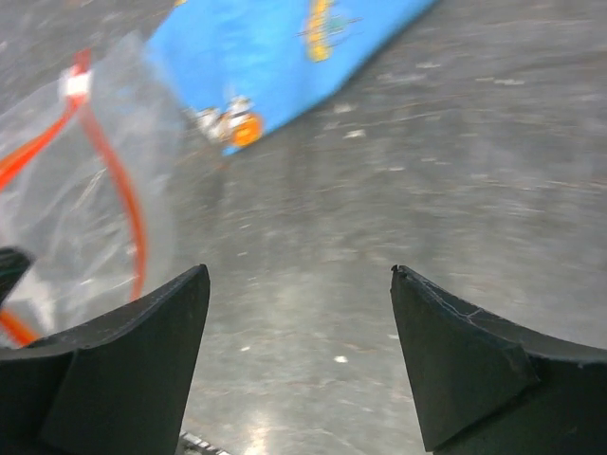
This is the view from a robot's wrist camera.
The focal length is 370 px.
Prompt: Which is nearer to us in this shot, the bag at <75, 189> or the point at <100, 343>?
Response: the point at <100, 343>

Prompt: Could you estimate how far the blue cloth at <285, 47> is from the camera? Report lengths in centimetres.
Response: 31.8 cm

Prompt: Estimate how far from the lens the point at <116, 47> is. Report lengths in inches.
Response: 15.3 in

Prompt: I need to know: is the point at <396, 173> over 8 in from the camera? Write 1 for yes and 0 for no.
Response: 1

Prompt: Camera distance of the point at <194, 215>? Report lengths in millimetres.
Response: 376 mm

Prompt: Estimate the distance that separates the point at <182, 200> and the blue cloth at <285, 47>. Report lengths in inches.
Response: 7.0 in

